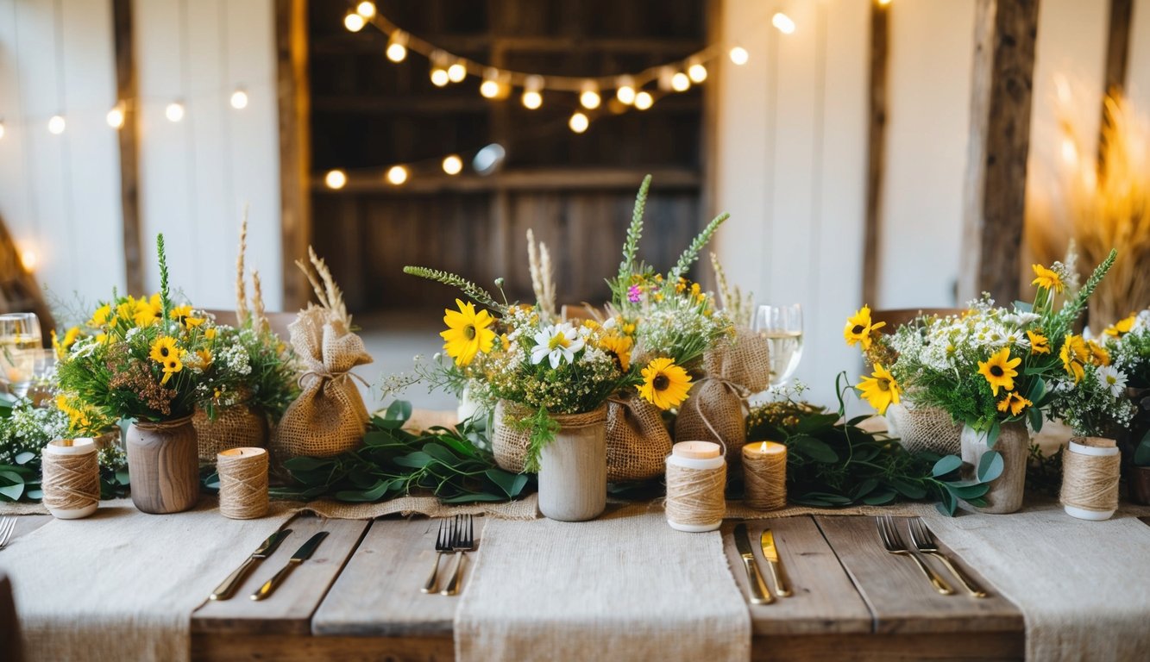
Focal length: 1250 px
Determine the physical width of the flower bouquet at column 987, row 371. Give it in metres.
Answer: 0.280 m
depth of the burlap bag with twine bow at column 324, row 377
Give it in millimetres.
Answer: 1652 mm
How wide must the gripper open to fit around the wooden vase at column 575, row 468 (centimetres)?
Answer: 8.1 cm
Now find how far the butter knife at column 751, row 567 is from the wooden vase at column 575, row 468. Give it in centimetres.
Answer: 24.7 cm
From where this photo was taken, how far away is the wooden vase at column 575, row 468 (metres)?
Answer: 1.491 m
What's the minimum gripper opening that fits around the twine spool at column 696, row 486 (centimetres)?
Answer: 6.8 cm
